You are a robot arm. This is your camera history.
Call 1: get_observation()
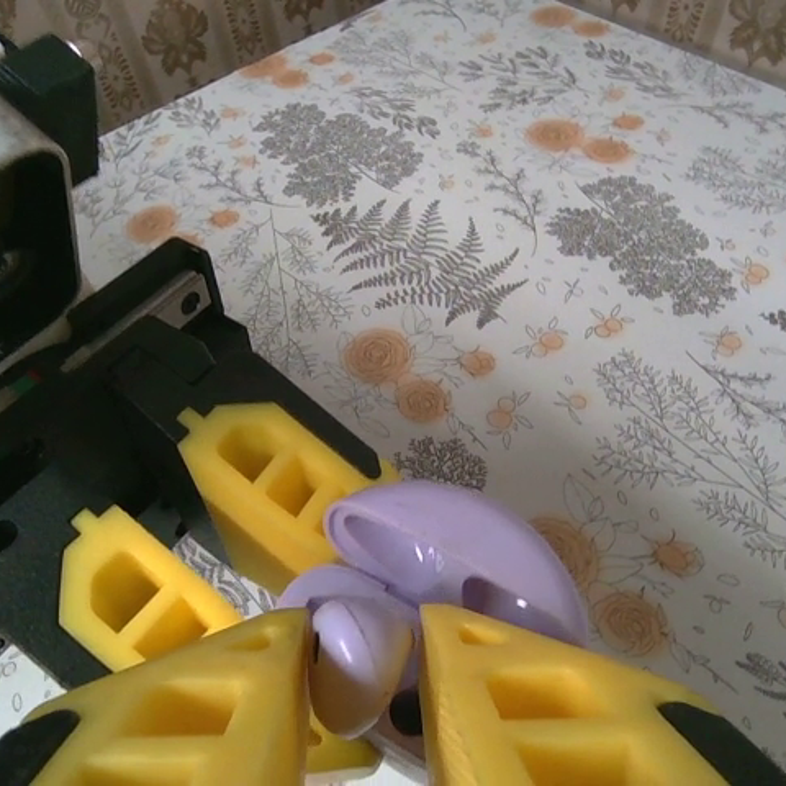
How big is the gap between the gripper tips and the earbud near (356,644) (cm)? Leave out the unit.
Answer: 1.3
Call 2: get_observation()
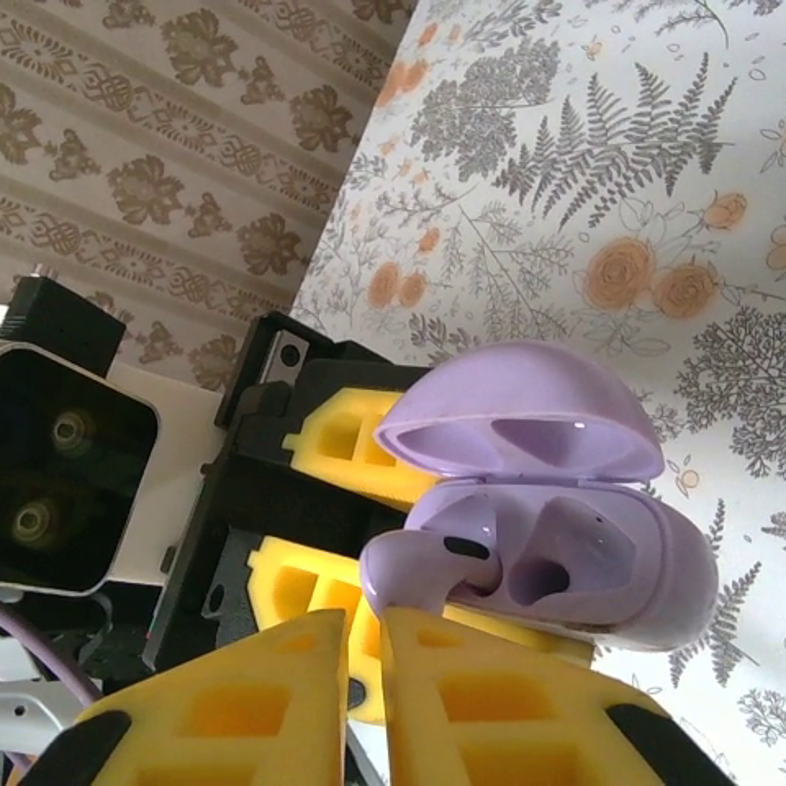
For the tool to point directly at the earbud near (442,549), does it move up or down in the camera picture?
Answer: up
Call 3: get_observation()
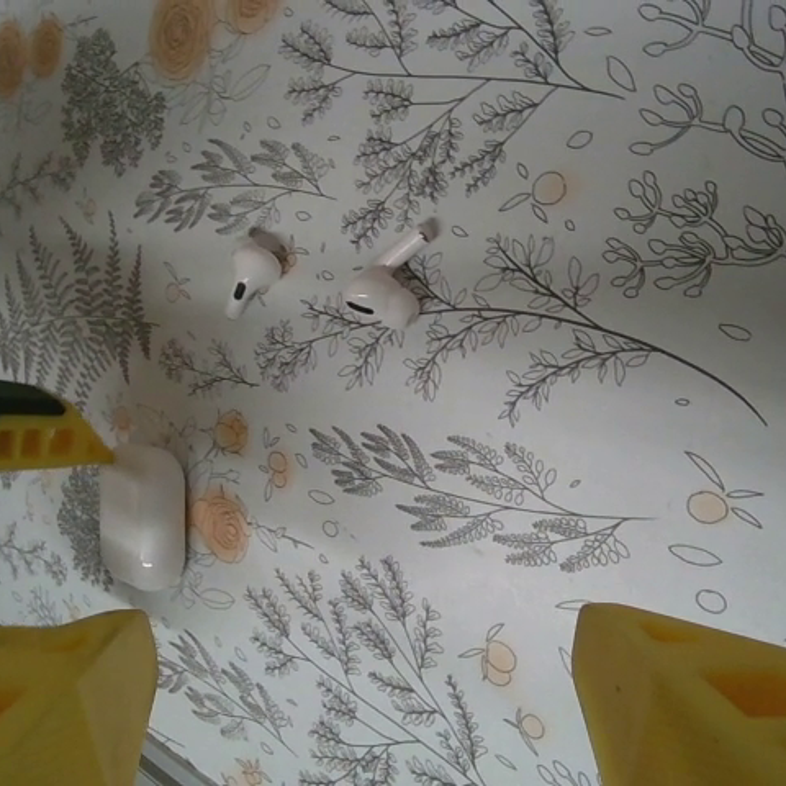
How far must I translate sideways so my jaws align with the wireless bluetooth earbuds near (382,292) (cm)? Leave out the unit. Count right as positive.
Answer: 0.7
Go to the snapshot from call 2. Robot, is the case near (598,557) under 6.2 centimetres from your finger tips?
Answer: Yes
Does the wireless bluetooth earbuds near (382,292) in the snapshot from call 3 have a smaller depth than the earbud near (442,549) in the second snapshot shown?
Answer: No
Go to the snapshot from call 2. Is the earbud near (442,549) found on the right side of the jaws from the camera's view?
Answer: Yes
